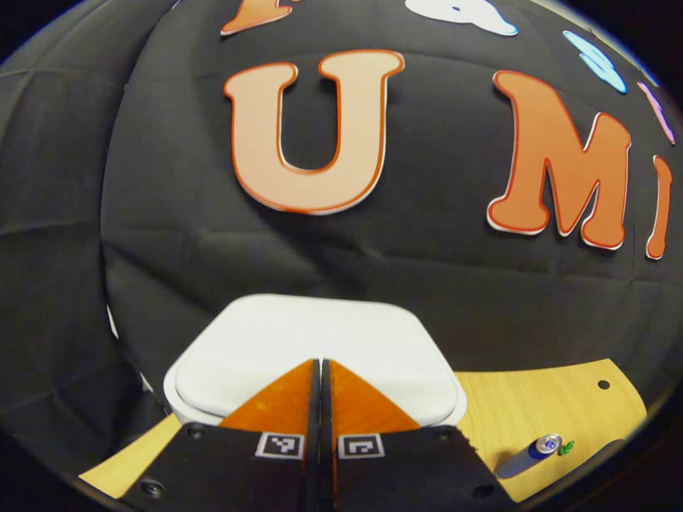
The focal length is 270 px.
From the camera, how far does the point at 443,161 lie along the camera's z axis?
1.276 feet

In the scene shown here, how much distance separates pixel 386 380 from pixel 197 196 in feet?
1.70

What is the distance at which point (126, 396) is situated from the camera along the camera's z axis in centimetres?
48.4

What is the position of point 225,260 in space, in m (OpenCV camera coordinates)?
(-0.244, 0.012, 0.521)

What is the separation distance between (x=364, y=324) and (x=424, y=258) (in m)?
0.25

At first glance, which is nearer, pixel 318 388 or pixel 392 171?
pixel 318 388

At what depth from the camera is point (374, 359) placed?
0.20 meters

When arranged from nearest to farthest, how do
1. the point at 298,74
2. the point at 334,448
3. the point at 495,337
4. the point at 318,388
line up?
1. the point at 334,448
2. the point at 318,388
3. the point at 298,74
4. the point at 495,337

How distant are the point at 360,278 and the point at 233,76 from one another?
1.792 ft

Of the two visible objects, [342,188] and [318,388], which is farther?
[342,188]

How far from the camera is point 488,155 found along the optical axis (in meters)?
0.37

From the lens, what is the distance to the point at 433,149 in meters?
0.39

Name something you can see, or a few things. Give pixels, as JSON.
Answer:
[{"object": "garbage bin", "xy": [320, 355]}, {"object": "can", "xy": [528, 457]}]

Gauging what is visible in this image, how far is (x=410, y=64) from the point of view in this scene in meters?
0.33

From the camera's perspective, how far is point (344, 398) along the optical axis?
0.347 feet

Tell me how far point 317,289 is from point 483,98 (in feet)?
1.73

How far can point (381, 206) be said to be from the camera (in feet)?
1.45

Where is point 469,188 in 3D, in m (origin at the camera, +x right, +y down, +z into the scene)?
(0.219, -0.127, 0.398)
